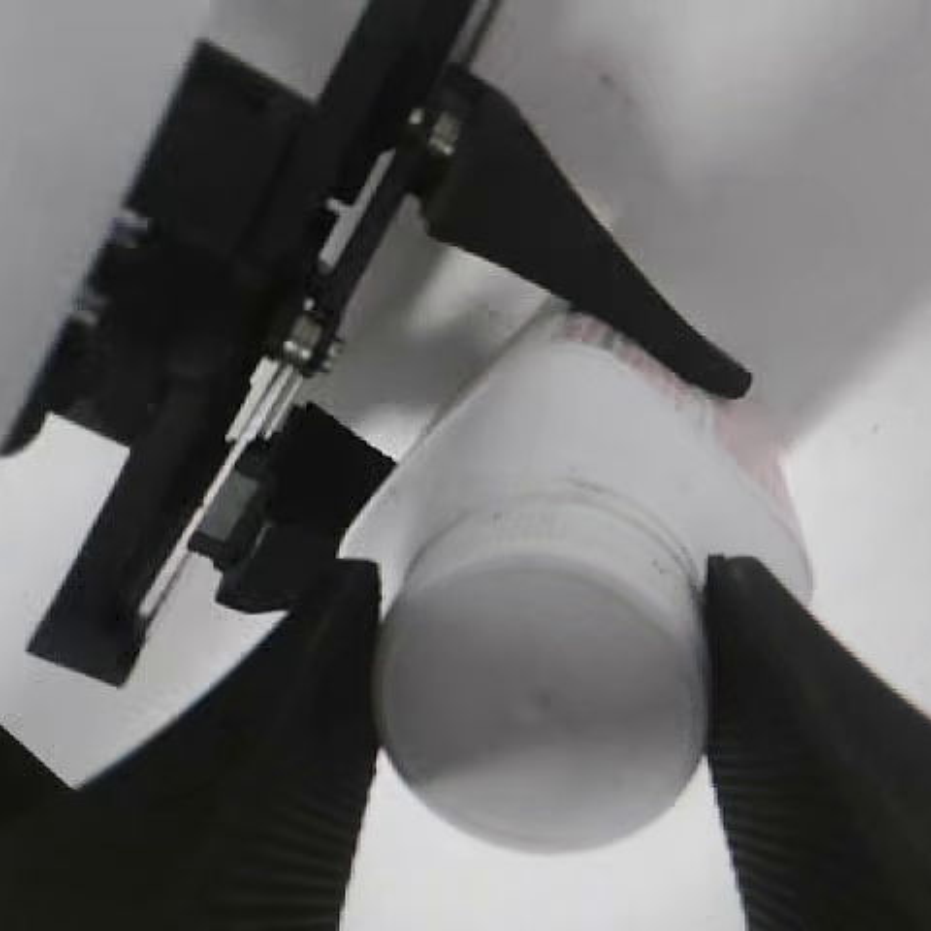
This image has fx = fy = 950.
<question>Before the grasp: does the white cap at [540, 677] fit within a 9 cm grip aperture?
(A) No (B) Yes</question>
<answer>B</answer>
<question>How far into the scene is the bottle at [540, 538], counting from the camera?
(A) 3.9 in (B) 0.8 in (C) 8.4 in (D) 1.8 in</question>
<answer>A</answer>
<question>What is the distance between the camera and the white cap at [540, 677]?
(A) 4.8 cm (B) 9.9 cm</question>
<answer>B</answer>
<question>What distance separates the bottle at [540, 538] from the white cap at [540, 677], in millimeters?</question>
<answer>15 mm</answer>
